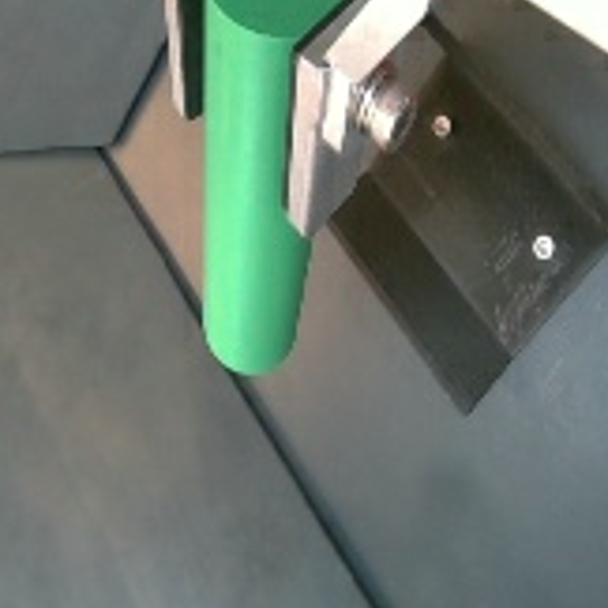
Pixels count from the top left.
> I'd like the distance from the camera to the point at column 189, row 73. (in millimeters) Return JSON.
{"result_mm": 143}
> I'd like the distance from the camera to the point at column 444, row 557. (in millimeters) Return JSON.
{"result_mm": 381}
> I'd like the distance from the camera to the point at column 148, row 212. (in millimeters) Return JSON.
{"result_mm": 458}
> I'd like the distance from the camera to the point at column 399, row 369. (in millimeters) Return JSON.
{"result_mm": 383}
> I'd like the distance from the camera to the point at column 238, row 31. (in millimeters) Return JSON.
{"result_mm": 116}
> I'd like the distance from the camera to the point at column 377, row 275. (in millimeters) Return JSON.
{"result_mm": 347}
